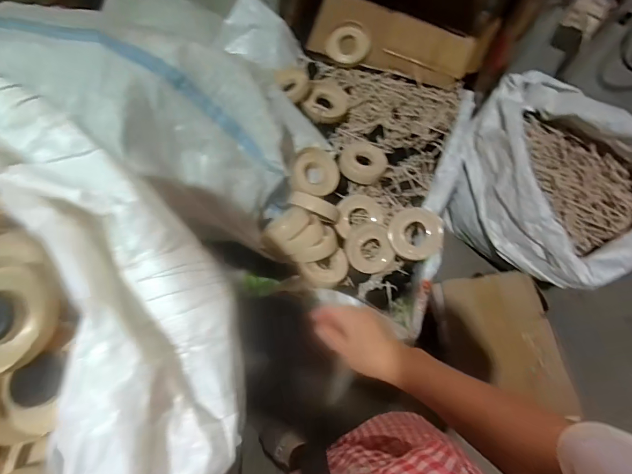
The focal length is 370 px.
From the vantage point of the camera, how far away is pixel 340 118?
1251 mm

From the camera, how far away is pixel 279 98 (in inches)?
42.50

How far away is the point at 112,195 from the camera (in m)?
0.408

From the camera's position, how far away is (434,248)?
3.532 ft

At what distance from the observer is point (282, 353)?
1039 mm

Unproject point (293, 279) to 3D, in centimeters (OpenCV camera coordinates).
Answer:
(-6.3, 12.0, 105.4)

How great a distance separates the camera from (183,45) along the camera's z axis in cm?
92.9

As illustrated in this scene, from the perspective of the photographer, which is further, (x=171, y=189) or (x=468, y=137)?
(x=468, y=137)

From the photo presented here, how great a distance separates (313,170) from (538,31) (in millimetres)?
736

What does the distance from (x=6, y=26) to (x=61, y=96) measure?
0.852 feet

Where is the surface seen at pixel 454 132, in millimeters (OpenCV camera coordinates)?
(456, -346, 1232)

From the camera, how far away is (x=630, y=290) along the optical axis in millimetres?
1311

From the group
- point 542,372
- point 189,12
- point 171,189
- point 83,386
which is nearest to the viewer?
point 83,386

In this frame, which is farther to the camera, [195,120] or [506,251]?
[506,251]

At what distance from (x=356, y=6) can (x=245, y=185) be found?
75.2 cm

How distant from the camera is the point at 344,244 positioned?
1140 mm

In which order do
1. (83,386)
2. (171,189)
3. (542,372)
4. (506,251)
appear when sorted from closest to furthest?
(83,386) → (171,189) → (542,372) → (506,251)

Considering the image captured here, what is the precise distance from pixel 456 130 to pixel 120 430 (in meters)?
1.229

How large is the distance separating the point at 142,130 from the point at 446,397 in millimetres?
851

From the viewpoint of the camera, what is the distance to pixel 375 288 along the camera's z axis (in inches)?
46.75

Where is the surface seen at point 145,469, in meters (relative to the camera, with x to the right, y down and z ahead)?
(-0.160, 0.218, 0.349)

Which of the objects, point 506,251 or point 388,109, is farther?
point 388,109

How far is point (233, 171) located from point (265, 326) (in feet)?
1.458
